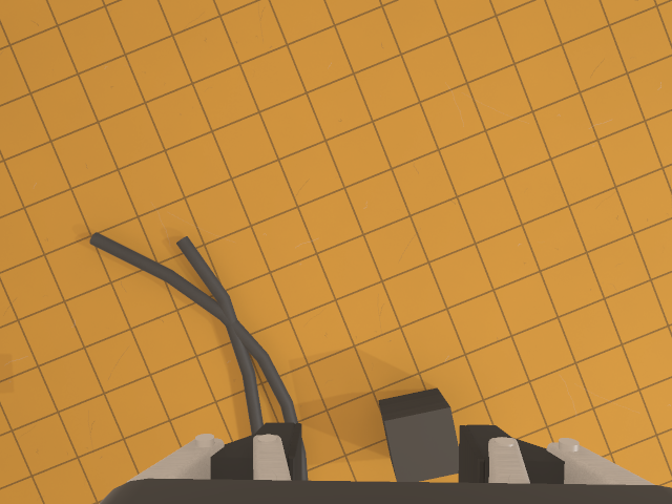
What distance is there between the spot at (29,484) and the block at (420,436)? Use a full sentence.
The estimated distance from the block at (420,436) to the spot at (29,484) is 0.19 m.
Looking at this photo, what's the depth of the block at (420,436)? Use a full sentence.
Seen from the camera, the block at (420,436) lies at a depth of 0.24 m.
Find the distance between the spot at (29,484) and the camera. Use a full sentence.
Measured from the camera, the spot at (29,484) is 0.27 m away.
Find the distance between the spot at (478,327) and the camera. Use a full sentence.
The camera is separated from the spot at (478,327) by 0.27 m.
How far is the spot at (601,232) from where the picture was taken? Use a full sentence.
The z-distance from the camera to the spot at (601,232) is 0.27 m.
I'd like the distance from the camera to the spot at (574,276). Use a full sentence.
The scene depth at the spot at (574,276) is 0.27 m.
i need the depth for the spot at (667,202)
Use a full sentence.
The depth of the spot at (667,202) is 0.27 m.
Estimate how far from the lens the spot at (381,311) is. Use a full sentence.
The distance from the camera to the spot at (381,311) is 0.27 m.
